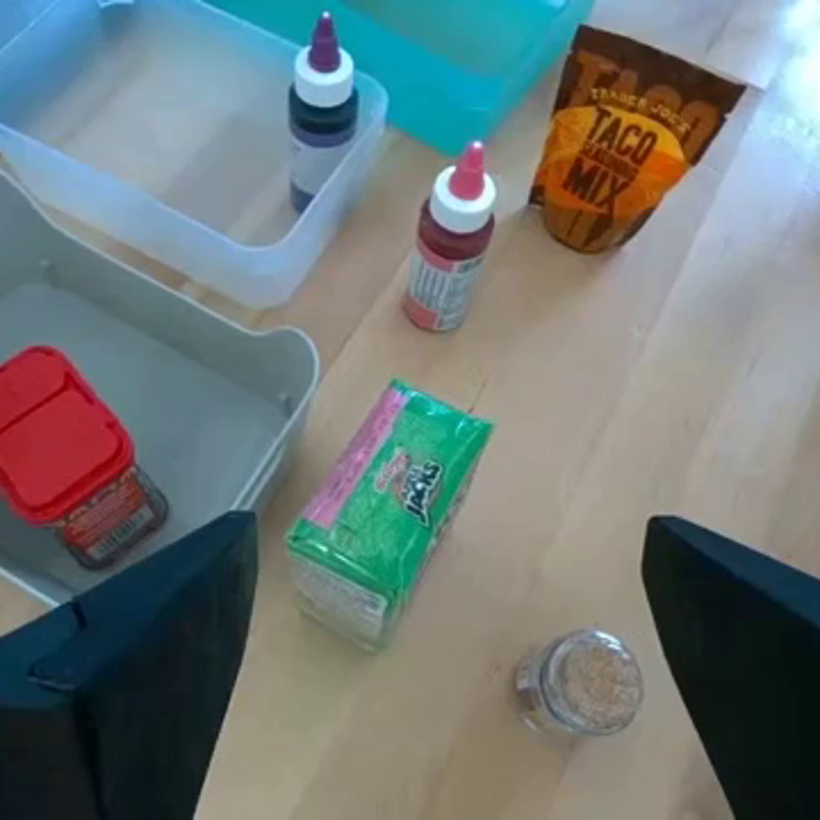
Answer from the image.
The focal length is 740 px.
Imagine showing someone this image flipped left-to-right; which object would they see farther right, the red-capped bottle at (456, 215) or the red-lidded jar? the red-lidded jar
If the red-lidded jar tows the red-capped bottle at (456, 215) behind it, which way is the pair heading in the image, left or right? left
